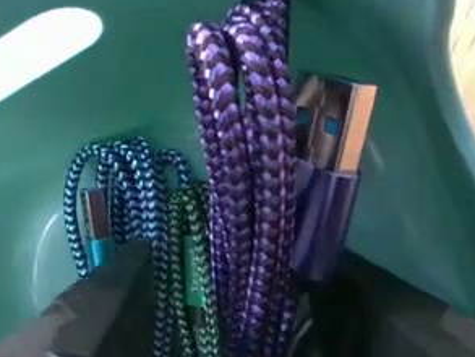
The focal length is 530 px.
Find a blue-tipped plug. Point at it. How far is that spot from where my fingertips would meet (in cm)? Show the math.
Where the fingertips would meet: pixel (245, 265), depth ≈ 11.0 cm
Blue-tipped plug: pixel (334, 101), depth ≈ 8.5 cm
Forward = object depth - fingertip depth = 8.5 - 11.0 = -2.5 cm
Right of the fingertips ≈ 1.2 cm
Down from the fingertips ≈ -3.1 cm
Total distance = sqrt(forward^2 + right^2 + down^2) = sqrt((-2.5)^2 + 1.2^2 + (-3.1)^2) = 4.2 cm
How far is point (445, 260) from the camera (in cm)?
11.2
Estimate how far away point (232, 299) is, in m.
0.093
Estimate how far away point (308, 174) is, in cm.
8.7
